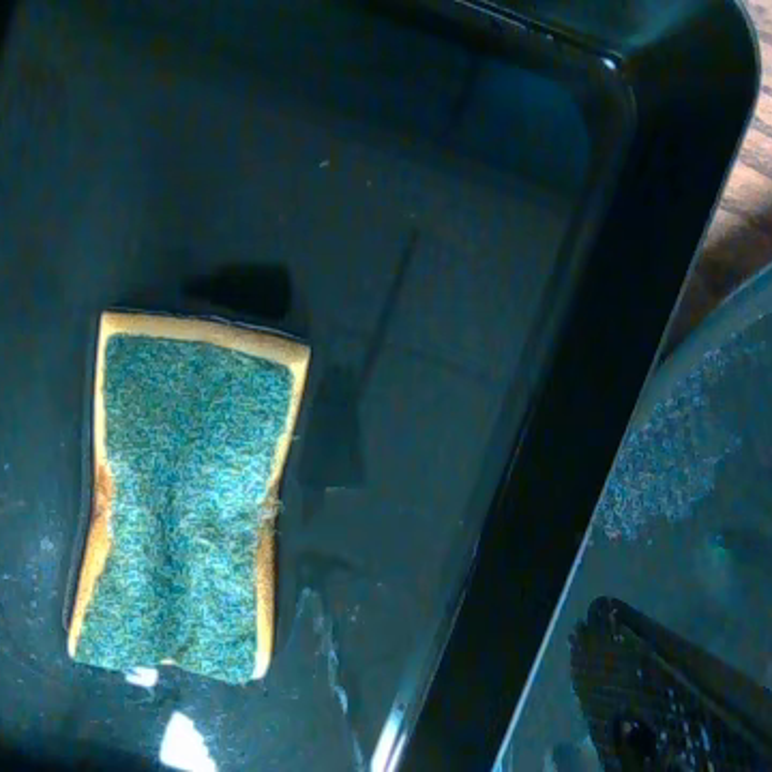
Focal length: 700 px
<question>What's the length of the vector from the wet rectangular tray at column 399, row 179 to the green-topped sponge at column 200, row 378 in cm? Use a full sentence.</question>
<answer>From the wet rectangular tray at column 399, row 179 to the green-topped sponge at column 200, row 378 it is 8.1 cm.</answer>
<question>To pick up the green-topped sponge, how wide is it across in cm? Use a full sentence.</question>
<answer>The real width of the green-topped sponge is roughly 4.7 cm.</answer>
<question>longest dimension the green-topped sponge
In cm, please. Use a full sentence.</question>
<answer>At its longest, the green-topped sponge measures roughly 9.1 cm.</answer>
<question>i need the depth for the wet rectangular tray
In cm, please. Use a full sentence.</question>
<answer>Looking through the camera, the wet rectangular tray is about 19.5 cm away.</answer>
